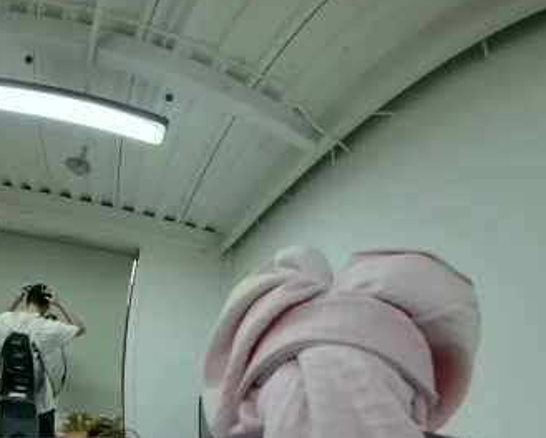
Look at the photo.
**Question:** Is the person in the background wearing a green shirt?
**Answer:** No, the shirt is white.

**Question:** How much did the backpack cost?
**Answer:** The photo can't tell me what the backpack cost.

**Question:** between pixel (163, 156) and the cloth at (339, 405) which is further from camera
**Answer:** Pixel (163, 156)

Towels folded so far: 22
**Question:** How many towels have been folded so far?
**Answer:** 22 towels.

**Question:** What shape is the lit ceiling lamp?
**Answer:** It is a long, narrow bar that looks slightly curved.

